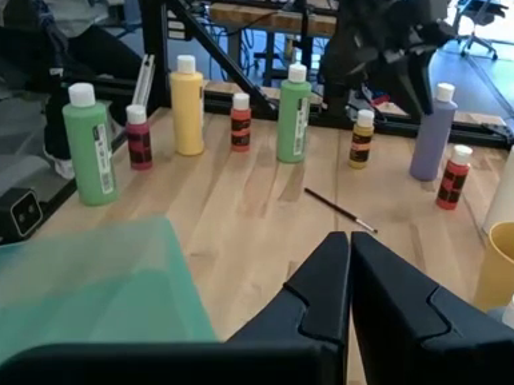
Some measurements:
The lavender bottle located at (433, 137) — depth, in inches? 27.8
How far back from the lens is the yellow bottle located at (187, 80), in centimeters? 66.5
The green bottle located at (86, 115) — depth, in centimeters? 53.3
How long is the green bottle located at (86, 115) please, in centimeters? 16.3
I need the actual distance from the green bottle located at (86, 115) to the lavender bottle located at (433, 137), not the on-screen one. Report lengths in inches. 19.9
